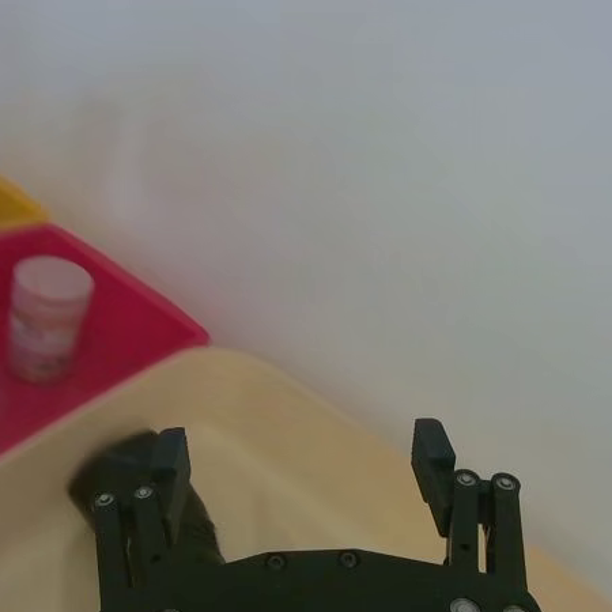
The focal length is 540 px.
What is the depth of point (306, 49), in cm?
36.1
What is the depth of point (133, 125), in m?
0.45
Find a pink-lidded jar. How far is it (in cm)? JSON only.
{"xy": [52, 293], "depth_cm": 34.3}
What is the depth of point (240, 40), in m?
0.38
